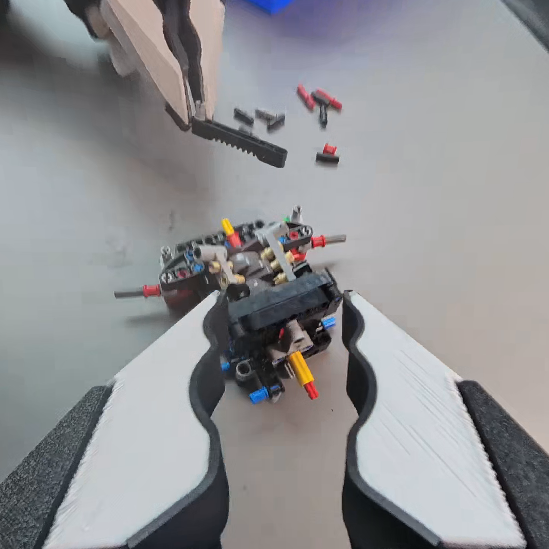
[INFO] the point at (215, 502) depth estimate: 67 mm
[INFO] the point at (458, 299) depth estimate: 253 mm
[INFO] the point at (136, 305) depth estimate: 228 mm
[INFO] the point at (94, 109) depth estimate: 309 mm
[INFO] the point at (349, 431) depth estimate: 199 mm
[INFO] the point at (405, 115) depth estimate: 347 mm
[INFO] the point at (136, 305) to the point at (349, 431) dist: 132 mm
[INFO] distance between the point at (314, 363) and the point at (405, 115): 228 mm
